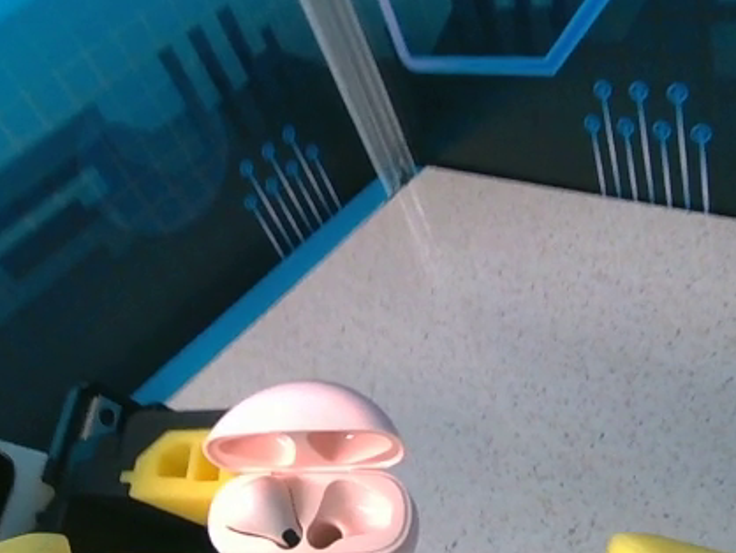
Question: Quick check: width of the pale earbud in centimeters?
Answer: 1.5 cm.

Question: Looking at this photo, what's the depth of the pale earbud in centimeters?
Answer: 15.9 cm.

